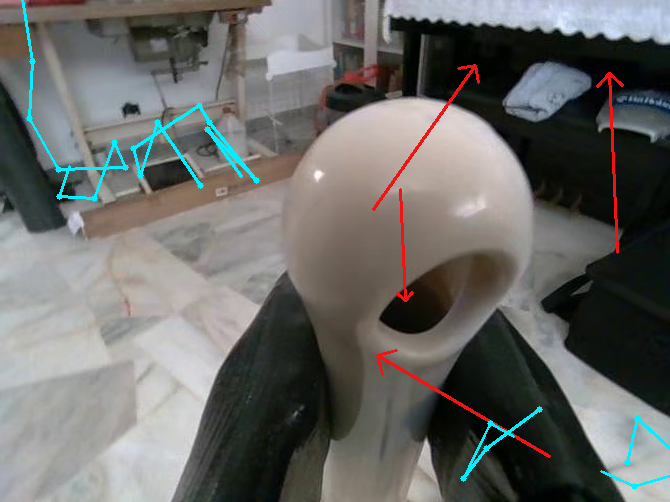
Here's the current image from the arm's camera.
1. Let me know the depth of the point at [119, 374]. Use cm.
103.4
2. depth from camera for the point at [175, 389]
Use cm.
100.1
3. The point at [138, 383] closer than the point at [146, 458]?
No.
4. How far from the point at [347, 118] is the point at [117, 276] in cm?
144.3
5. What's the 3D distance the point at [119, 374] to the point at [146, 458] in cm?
24.4
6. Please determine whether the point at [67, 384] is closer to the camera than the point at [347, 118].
No.
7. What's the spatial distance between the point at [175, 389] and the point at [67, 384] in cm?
26.3
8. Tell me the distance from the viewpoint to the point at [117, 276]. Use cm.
133.0
